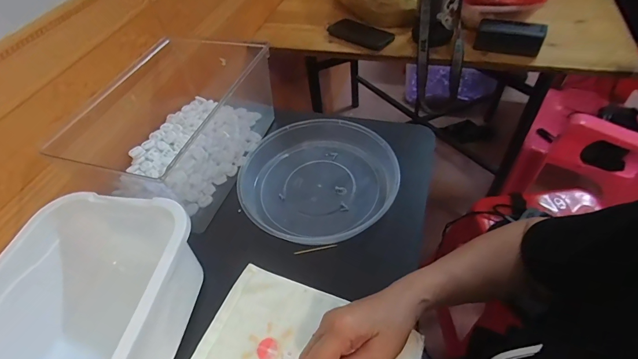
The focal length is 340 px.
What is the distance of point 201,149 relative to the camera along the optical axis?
57.2cm

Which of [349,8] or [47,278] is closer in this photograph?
[47,278]

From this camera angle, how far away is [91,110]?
51.3 cm

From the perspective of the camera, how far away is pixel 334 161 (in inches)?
22.44

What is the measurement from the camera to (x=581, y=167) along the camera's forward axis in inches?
42.18

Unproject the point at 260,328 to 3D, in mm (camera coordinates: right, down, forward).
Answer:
(-68, 174, 397)

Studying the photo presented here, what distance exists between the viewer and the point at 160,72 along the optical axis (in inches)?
24.21

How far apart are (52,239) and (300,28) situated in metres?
0.769

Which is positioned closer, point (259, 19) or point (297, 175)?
point (297, 175)

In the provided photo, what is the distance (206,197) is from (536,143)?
109.8cm

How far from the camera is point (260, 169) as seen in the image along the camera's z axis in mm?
534

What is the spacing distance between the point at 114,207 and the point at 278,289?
0.719ft

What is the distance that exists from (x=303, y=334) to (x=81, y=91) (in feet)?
1.502

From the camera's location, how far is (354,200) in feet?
1.663

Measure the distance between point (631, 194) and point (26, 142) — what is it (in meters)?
1.488

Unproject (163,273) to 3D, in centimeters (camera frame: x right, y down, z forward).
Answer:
(-15.2, 9.2, 33.2)

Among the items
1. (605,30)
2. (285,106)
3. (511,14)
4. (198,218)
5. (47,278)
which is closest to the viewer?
(47,278)

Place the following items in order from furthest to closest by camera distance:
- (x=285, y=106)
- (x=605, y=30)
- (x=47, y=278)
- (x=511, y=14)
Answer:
(x=285, y=106)
(x=605, y=30)
(x=511, y=14)
(x=47, y=278)

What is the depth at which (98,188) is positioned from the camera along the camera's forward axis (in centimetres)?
51.7

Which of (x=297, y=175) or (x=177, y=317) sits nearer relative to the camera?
(x=177, y=317)

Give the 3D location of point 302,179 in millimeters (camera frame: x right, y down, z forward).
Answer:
(-27, 0, 550)

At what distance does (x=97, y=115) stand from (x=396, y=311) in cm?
51.2

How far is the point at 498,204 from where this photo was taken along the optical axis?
802 millimetres
